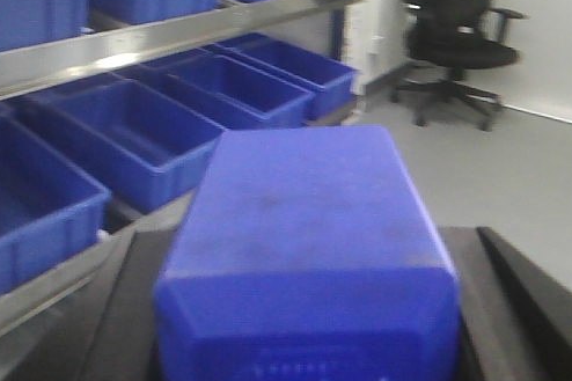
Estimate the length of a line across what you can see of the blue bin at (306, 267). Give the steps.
Actual size ~ 3.9 cm
Edges: (162, 267), (453, 267)
Apparent size = 453 - 162 = 291 px
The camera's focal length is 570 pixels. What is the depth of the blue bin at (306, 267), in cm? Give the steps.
Distance = focal length * actual size / apparent size = 570 * 3.9 / 291 = 7.6 cm
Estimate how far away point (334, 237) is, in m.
0.083
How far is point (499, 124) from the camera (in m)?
3.569
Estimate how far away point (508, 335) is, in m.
0.080
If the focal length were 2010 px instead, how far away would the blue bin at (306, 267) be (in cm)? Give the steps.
Distance = focal length * actual size / apparent size = 2010 * 3.9 / 291 = 26.9 cm
